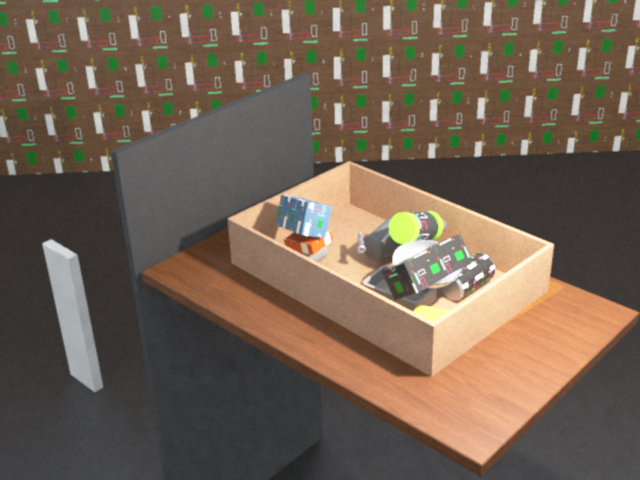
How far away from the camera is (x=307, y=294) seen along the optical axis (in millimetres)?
1929

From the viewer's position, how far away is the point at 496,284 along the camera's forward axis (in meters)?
1.788

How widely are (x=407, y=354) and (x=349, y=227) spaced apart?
54.0 centimetres

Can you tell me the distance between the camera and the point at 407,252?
194.7 centimetres

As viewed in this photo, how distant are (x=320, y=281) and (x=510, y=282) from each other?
0.389 metres

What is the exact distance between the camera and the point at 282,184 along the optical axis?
7.785ft

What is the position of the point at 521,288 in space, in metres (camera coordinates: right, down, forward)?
(0.420, 0.101, 1.873)

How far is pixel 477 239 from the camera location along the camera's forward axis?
2051 millimetres

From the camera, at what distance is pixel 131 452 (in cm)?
291.4

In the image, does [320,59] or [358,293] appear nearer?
[358,293]

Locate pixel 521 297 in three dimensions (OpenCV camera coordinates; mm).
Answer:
(423, 121, 1888)

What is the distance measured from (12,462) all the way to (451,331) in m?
1.785

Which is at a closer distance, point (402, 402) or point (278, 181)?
point (402, 402)

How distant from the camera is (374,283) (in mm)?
1991

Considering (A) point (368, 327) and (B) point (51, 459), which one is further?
(B) point (51, 459)

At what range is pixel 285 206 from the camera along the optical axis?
6.663ft

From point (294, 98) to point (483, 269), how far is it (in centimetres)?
69.0
